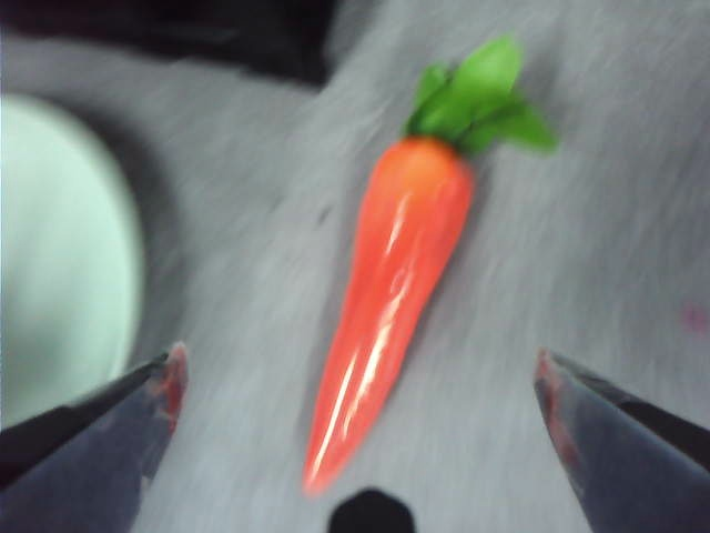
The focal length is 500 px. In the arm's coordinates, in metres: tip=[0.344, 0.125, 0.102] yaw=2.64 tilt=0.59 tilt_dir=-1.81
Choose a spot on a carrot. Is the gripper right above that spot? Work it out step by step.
Carrot: at (395, 290)
Spot straight below the gripper: (391, 362)
Gap right in the image ≈ 0.003 m
Gap up in the image ≈ 0.028 m
Image right, in the arm's axes = (cos(yaw), sin(yaw)) = (cos(2.64), sin(2.64)) = (-0.877, 0.481)
Image up, in the arm's axes = (-sin(yaw), cos(yaw)) = (-0.481, -0.877)
Move = gap right * image right + gap up * image up = 0.003 * (-0.877, 0.481) + 0.028 * (-0.481, -0.877) = (-0.016, -0.023) m
Target = tip + move = (0.344, 0.125) + (-0.016, -0.023) = (0.328, 0.102) m
Distance to move = sqrt((-0.016)^2 + (-0.023)^2) = 0.028 m
Lined up (within 0.02 m)? 0.028 >= 0.02, so no
